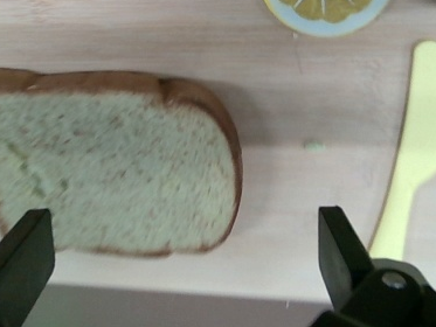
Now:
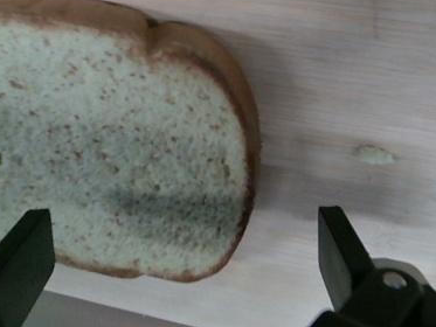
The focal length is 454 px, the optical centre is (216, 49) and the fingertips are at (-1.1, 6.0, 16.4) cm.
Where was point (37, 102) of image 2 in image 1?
[92, 142]
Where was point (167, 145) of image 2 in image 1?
[181, 158]
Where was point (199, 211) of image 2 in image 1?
[206, 199]
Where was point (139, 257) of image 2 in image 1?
[169, 240]
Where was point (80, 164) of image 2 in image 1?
[123, 180]
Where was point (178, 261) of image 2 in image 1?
[196, 238]
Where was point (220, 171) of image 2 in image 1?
[217, 170]
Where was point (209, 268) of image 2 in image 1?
[218, 238]
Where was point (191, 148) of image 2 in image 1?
[197, 158]
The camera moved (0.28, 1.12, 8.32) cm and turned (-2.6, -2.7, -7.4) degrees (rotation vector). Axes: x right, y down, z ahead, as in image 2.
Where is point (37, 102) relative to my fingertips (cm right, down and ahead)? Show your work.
Same point in image 1: (92, 142)
Lens distortion: small
Without the rotation = (92, 142) rotated by (2.6, 2.7, 7.4) degrees = (106, 105)
Shift in x = 106 - 37 = 69 px
Pixels from centre = 106 - 216 = -110 px
Depth = (focal length · move right - pixels from centre · move ahead) / shift = (454 · 0.28 - (-110) · 8.32) / 69 = (127.12 - (-915.2)) / 69 = 1042.32 / 69 = 15.1 cm
Right of the camera = (x - centre x) · depth / focal length = (37 - 216) · 15.1 / 454 = -6.0 cm
Down from the camera = (y - centre y) · depth / focal length = (102 - 49) · 15.1 / 454 = 1.8 cm
From the fingertips = (right, down, depth) - fingertips = (-6.0, 1.8, 15.1) - (-1.1, 6.0, 16.4) = (-4.9, -4.2, -1.3) cm
If I closed now, would that point be between the fingertips? no
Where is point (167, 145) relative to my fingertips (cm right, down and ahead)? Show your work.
Same point in image 1: (181, 158)
Lens distortion: small
Without the rotation = (181, 158) rotated by (2.6, 2.7, 7.4) degrees = (190, 132)
Shift in x = 190 - 167 = 23 px
Pixels from centre = 190 - 216 = -26 px
Depth = (focal length · move right - pixels from centre · move ahead) / shift = (454 · 0.28 - (-26) · 8.32) / 23 = (127.12 - (-216.32)) / 23 = 343.44 / 23 = 14.9 cm
Right of the camera = (x - centre x) · depth / focal length = (167 - 216) · 14.9 / 454 = -1.6 cm
Down from the camera = (y - centre y) · depth / focal length = (145 - 49) · 14.9 / 454 = 3.2 cm
From the fingertips = (right, down, depth) - fingertips = (-1.6, 3.2, 14.9) - (-1.1, 6.0, 16.4) = (-0.5, -2.8, -1.5) cm
If I closed now, would that point be between the fingertips? no
